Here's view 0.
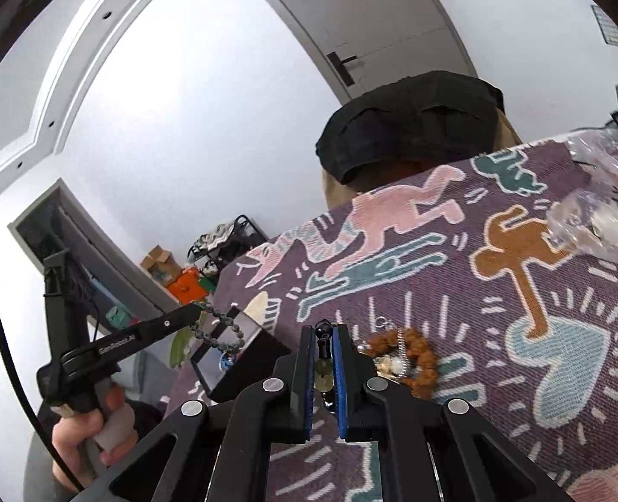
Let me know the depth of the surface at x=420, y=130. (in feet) 1.7 ft
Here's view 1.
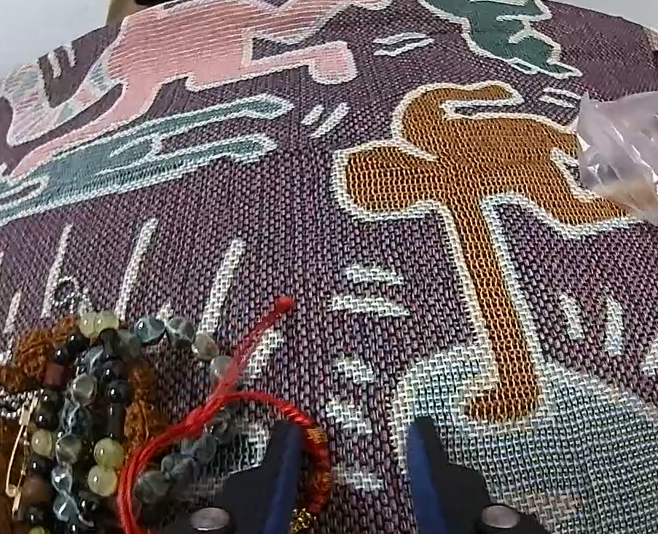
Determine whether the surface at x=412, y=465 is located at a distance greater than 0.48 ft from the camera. no
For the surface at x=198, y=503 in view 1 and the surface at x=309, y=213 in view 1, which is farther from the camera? the surface at x=309, y=213 in view 1
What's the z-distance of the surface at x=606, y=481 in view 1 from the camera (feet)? 0.3 ft
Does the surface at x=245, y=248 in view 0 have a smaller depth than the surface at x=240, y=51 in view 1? no
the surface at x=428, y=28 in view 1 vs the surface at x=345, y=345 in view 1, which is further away the surface at x=428, y=28 in view 1
